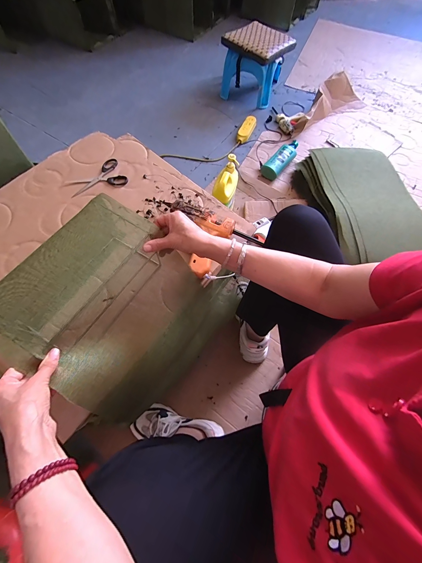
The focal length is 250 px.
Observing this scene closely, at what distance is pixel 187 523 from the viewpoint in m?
0.346

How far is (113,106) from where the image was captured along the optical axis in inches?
47.25

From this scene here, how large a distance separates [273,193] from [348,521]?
105.4 cm

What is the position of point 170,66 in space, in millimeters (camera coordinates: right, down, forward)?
(-249, -1356, 1476)

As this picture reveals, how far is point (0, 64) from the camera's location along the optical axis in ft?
4.512

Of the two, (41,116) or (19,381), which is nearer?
(19,381)

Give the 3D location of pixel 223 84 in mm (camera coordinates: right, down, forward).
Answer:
(74, -1112, 1321)

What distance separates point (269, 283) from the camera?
440 mm

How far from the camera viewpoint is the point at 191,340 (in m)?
0.624

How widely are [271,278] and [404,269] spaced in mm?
191

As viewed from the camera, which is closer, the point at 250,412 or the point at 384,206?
the point at 250,412

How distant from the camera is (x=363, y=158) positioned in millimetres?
999

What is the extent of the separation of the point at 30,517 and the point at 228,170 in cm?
89.3

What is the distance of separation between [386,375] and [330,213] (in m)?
0.771

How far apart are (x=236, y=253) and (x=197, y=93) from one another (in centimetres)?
143.2

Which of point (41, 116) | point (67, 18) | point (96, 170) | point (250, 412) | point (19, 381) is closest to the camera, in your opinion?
point (19, 381)

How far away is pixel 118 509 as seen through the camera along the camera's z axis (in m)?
0.324

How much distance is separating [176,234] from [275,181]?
33.59 inches

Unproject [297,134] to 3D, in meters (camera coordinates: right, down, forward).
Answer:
(0.445, -0.760, 1.216)

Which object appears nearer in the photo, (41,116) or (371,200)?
(371,200)

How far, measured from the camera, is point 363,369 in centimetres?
26.1

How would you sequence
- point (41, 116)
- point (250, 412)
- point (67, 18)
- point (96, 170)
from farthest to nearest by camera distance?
point (67, 18) > point (41, 116) > point (250, 412) > point (96, 170)

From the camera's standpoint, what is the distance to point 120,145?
0.708 m
